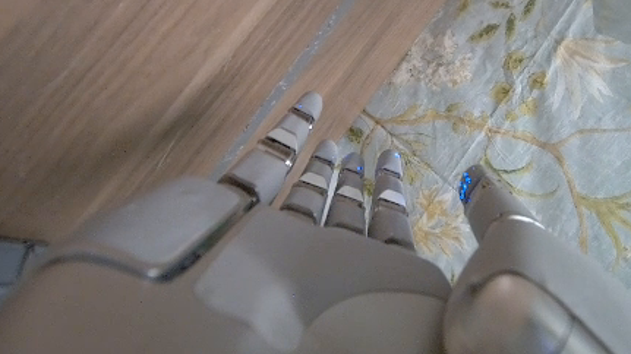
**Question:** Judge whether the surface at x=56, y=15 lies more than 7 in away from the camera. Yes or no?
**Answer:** no

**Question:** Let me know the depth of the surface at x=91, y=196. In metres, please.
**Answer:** 0.204 m

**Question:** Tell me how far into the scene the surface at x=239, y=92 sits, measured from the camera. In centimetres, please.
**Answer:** 24.1 cm

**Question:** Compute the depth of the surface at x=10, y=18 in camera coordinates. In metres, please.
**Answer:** 0.123 m

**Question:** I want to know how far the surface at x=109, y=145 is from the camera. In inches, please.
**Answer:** 7.4 in

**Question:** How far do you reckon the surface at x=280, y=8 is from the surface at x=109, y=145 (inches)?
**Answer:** 4.8 in

